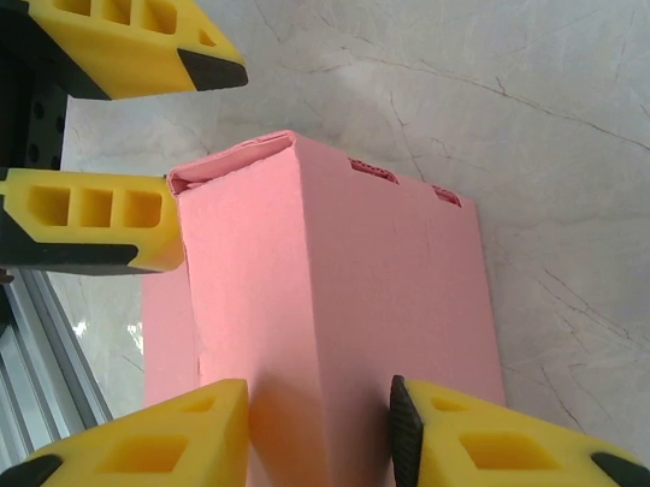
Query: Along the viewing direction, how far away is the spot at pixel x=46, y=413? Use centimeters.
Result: 30.7cm.
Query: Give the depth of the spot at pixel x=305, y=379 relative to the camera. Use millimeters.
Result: 85mm.
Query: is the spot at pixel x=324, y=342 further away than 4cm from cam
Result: Yep
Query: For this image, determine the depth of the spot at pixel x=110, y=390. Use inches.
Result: Its depth is about 10.7in.
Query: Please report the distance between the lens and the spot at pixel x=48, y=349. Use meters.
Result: Estimated at 0.317m.
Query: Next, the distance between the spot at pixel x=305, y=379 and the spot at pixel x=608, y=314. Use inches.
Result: Just about 4.4in.
